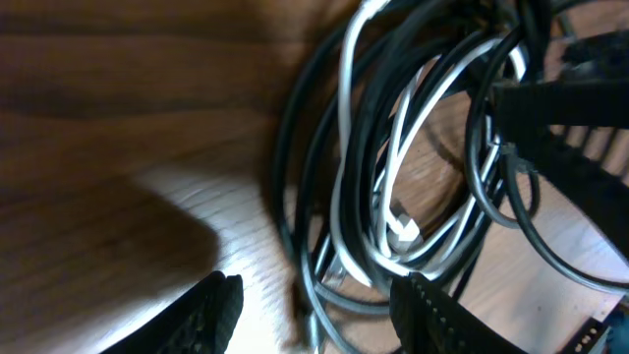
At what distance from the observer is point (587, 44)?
0.097 meters

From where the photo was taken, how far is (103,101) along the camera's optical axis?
7.2 cm

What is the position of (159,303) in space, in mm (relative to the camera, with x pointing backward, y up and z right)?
(-93, -37, -46)

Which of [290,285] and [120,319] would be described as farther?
[290,285]

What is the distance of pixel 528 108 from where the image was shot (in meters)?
0.083

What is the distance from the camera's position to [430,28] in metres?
0.115

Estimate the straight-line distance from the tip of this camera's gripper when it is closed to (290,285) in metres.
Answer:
0.026

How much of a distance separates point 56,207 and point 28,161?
0.46 inches

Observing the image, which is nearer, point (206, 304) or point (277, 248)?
point (206, 304)

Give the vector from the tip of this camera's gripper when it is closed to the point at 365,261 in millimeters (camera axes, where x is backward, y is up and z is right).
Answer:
(-22, 3, 19)

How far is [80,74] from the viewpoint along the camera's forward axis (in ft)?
0.226

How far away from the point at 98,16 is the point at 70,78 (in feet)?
0.048

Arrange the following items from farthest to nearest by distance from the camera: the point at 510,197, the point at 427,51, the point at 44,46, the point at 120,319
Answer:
the point at 510,197 → the point at 427,51 → the point at 120,319 → the point at 44,46

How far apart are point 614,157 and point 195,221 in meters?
0.355

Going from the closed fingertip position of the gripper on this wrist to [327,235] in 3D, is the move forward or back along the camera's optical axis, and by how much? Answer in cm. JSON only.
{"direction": "forward", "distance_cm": 2.2}

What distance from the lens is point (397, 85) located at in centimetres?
10.6

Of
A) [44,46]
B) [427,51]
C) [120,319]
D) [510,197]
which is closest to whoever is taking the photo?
[44,46]

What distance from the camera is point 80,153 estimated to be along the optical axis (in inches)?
2.86

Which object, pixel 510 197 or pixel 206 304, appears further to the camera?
pixel 510 197

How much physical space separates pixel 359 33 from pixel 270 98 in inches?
1.45

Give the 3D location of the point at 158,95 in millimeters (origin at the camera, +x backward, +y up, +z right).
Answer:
(-78, 20, -39)

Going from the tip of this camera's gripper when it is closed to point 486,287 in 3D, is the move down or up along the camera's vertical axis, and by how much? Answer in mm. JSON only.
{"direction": "down", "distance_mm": 42}

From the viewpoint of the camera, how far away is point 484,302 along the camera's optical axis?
224 millimetres

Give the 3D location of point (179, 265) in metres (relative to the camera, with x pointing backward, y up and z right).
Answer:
(-0.093, -0.026, -0.040)

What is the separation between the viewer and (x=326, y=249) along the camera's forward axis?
0.118 metres

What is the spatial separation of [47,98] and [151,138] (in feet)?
0.070
